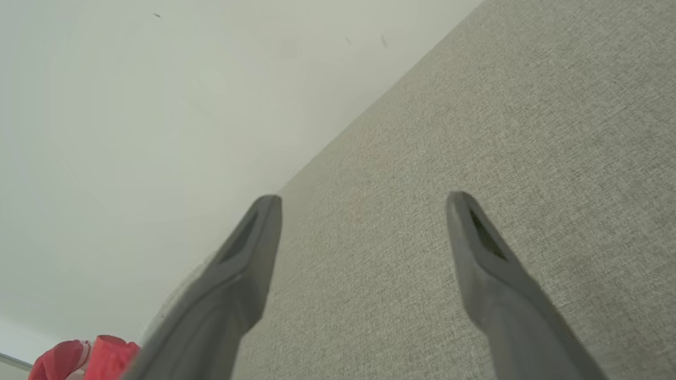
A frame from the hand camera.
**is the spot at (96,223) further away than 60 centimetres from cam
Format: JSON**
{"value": true}

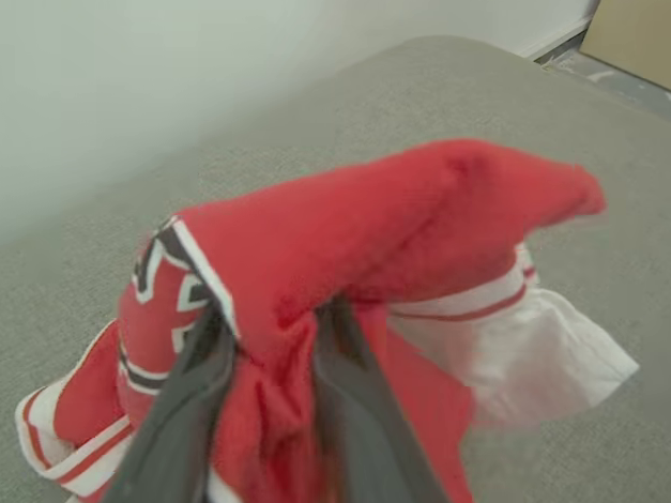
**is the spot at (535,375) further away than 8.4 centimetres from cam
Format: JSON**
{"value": true}

